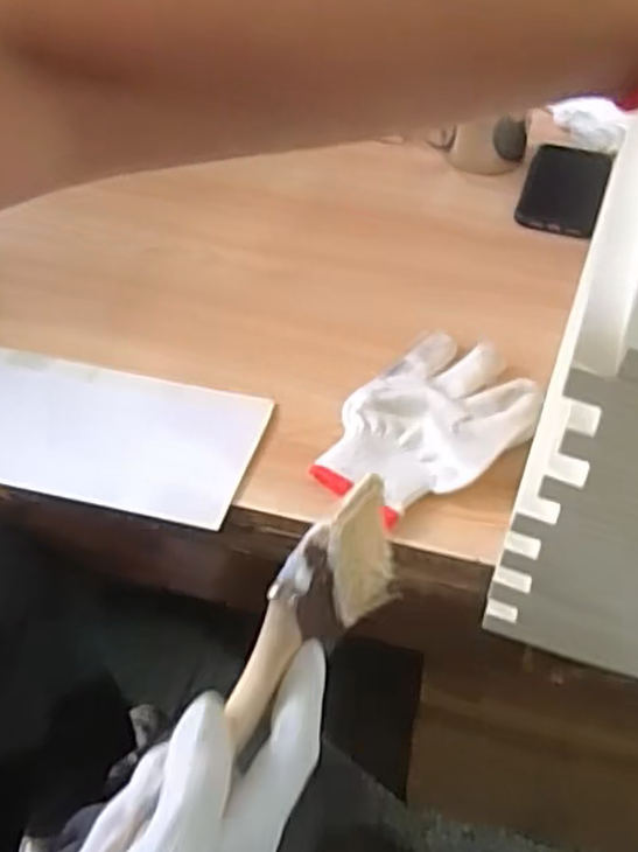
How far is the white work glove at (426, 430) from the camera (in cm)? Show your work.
Endpoints: (323, 486), (499, 354)
Actual size ≈ 14.5 cm
Size in pixels = √((499 - 323)² + (486 - 354)²) = 220 px
Focal length ≈ 820 px
Distance = focal length · actual size / size in pixels = 820 · 14.5 / 220 = 54.0 cm
